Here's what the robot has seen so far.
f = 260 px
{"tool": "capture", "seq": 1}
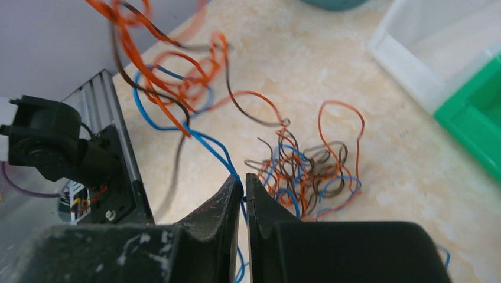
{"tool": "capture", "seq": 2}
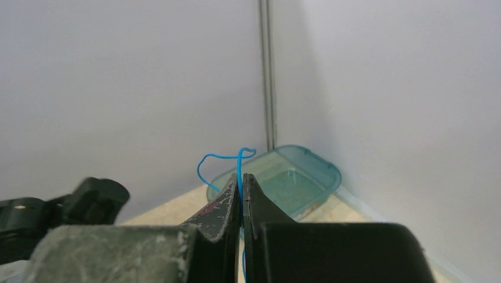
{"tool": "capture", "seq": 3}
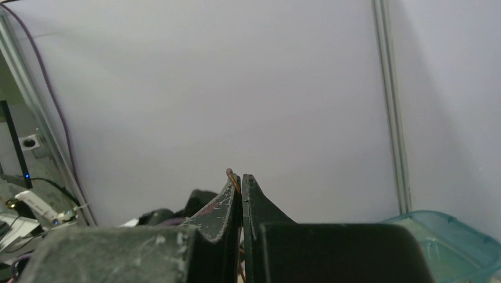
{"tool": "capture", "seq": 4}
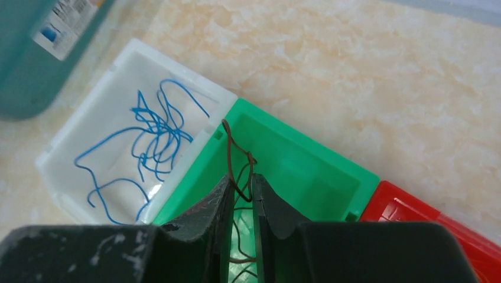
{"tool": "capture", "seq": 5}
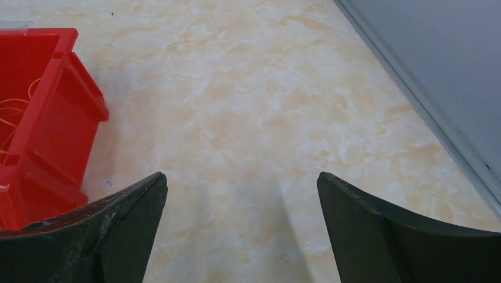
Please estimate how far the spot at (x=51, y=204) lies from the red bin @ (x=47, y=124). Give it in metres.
0.055 m.
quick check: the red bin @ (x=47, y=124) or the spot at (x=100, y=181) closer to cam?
The red bin @ (x=47, y=124).
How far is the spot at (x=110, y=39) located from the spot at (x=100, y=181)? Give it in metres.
0.201 m.
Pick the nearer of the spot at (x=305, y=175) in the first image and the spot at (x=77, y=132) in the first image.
The spot at (x=305, y=175) in the first image.
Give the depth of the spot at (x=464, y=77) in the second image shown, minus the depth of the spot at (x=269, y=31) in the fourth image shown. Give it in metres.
0.119 m.
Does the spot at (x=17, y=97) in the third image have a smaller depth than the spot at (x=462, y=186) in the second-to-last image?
No.
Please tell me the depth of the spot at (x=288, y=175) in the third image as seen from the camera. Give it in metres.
0.844 m.
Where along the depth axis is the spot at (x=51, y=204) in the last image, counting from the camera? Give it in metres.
0.171 m.
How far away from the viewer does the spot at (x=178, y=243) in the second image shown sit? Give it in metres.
0.032 m.
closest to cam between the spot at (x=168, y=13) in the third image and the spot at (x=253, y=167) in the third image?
The spot at (x=168, y=13) in the third image.
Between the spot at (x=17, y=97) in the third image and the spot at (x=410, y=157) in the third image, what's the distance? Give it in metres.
1.184 m.
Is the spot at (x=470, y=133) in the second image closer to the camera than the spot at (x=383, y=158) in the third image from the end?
Yes.
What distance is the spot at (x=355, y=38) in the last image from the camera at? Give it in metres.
0.332 m.
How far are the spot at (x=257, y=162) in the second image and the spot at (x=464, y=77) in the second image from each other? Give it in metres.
0.634 m.
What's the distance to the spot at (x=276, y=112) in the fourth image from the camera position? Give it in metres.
0.279 m.
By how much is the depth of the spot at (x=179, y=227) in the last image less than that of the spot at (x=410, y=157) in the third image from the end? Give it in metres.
0.639 m.
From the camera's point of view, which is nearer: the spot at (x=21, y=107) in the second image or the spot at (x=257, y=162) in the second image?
The spot at (x=21, y=107) in the second image.
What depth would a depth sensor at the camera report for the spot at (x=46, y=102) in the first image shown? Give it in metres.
0.327 m.
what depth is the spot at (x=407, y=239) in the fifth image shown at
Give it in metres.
0.069 m.
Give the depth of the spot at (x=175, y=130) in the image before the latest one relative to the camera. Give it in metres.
0.286 m.
